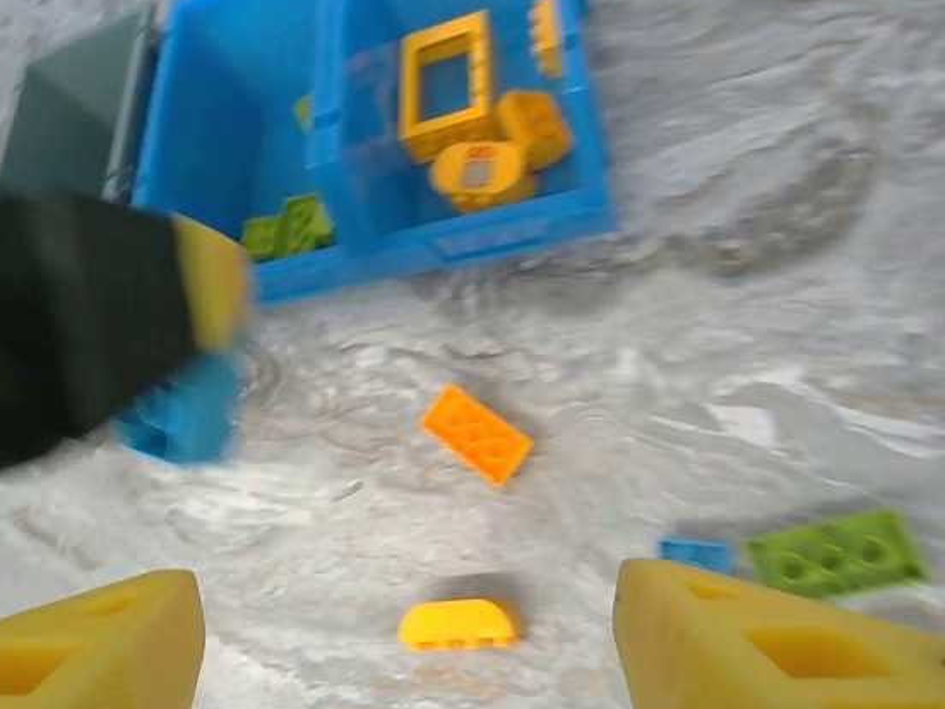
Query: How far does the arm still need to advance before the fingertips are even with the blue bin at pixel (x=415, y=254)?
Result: About 0.335 m.
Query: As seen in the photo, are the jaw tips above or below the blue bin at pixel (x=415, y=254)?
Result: Below.
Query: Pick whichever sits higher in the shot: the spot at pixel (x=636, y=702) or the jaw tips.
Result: The jaw tips.
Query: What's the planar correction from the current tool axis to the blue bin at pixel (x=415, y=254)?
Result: Right 0.010 m, down 0.058 m.
